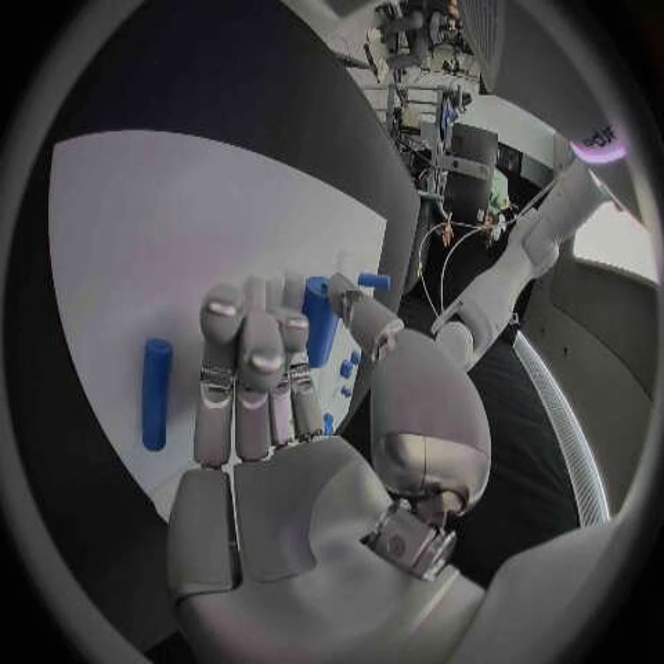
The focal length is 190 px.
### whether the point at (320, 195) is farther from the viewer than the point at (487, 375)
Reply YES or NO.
NO

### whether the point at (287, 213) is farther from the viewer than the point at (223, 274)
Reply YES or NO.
YES

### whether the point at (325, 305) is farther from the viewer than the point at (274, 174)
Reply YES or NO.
YES

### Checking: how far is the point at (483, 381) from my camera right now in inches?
50.6 inches

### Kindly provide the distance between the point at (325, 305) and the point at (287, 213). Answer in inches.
2.5 inches

